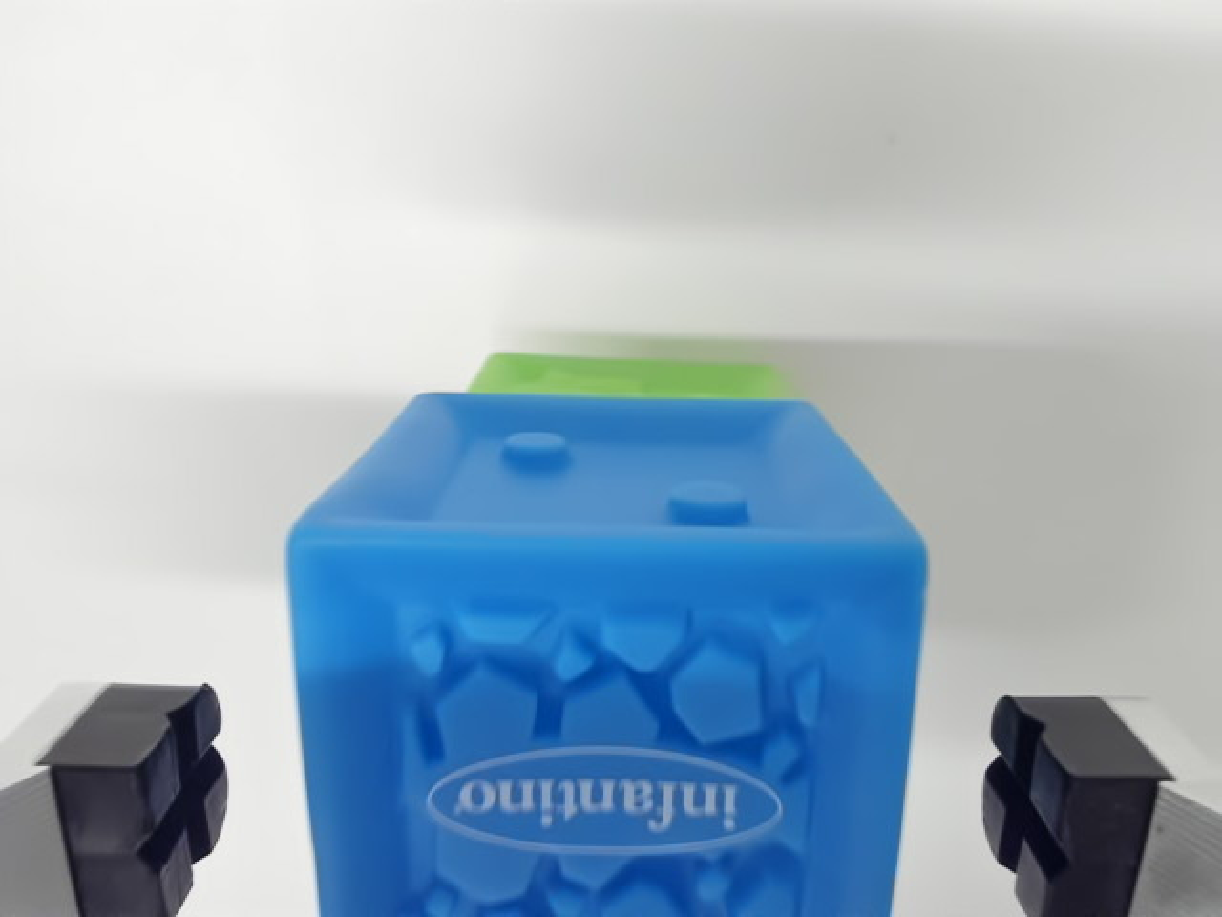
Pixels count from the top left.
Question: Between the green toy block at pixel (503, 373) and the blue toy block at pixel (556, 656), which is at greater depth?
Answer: the green toy block

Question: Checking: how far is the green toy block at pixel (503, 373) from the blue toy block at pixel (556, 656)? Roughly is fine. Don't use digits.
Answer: nine centimetres

